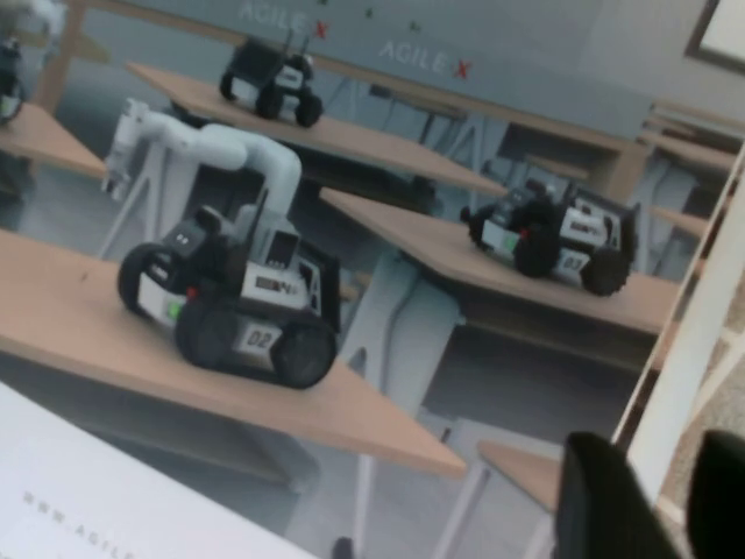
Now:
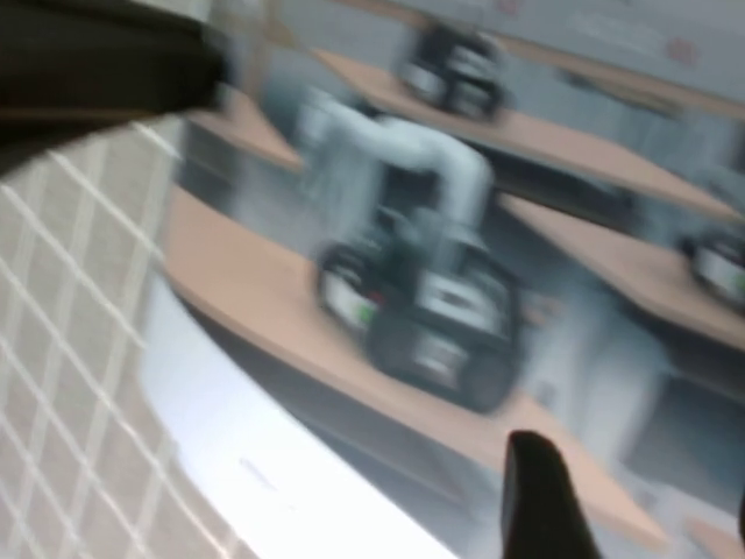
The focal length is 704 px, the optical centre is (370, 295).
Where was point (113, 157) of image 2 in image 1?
out of view
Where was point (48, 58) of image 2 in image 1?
out of view
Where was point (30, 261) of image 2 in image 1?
out of view
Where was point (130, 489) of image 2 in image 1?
out of view
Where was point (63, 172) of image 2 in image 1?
out of view
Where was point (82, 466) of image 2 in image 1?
out of view
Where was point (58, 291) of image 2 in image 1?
out of view
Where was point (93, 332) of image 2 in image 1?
out of view
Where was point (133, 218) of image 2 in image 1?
out of view
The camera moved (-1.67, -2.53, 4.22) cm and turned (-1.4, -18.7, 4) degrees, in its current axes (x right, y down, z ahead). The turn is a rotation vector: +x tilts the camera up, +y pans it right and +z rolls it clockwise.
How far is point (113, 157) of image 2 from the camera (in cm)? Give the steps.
In image 1: out of view, so can't triangulate
Depth by eye ≈ 29.7 cm
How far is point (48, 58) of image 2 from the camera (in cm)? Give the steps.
In image 1: out of view, so can't triangulate
Depth by eye ≈ 17.3 cm
